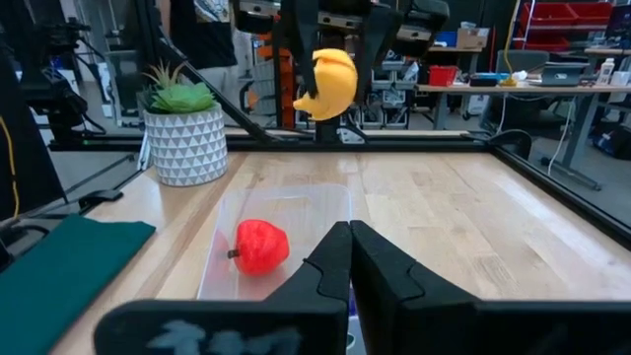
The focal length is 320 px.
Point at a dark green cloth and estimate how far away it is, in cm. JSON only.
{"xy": [55, 279], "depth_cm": 32.6}
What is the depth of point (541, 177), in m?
0.562
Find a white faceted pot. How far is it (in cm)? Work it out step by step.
Position in the image: (187, 136)
Edges: (151, 150), (225, 143)
Size in pixels = sqrt((225 - 151)^2 + (150 - 143)^2) = 74 px
Physical size: about 12.4 cm
Depth = focal length * physical size / size in pixels = 320 * 12.4 / 74 = 53.6 cm
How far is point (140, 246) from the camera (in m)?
0.394
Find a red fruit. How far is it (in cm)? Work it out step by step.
Position in the image: (259, 252)
Edges: (250, 274), (269, 223)
Size in pixels = sqrt((269 - 250)^2 + (274 - 223)^2) = 54 px
Physical size: about 5.7 cm
Depth = focal length * physical size / size in pixels = 320 * 5.7 / 54 = 33.8 cm
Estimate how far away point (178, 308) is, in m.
0.034
